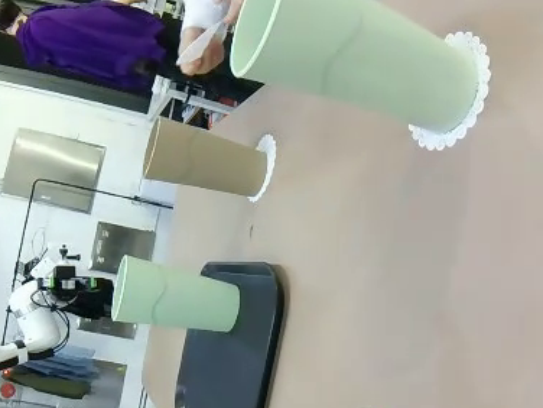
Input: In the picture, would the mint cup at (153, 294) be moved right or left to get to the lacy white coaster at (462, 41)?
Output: Right
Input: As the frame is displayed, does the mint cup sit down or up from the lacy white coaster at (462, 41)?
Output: Down
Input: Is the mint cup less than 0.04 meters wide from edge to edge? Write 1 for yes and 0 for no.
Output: 0
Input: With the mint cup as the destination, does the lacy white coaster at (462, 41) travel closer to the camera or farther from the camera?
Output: Farther
